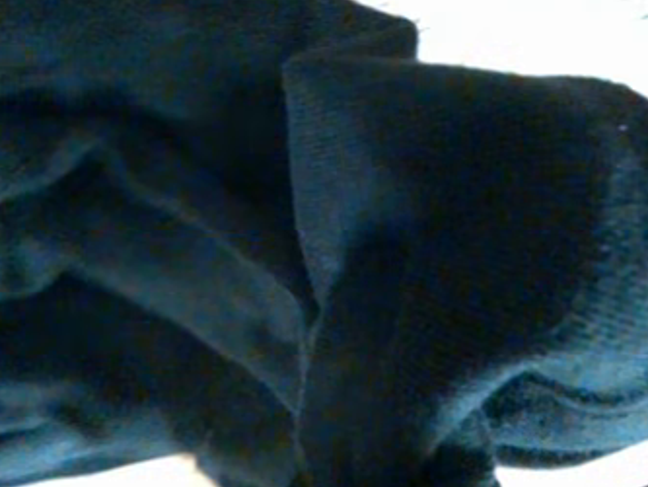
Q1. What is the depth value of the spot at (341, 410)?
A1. About 0.074 m from the camera.

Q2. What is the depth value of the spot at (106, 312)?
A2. About 0.151 m from the camera.

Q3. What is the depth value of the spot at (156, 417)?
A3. About 0.164 m from the camera.

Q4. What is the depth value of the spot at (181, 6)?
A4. About 0.107 m from the camera.

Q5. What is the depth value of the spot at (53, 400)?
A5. About 0.156 m from the camera.

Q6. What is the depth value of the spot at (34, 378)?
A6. About 0.151 m from the camera.

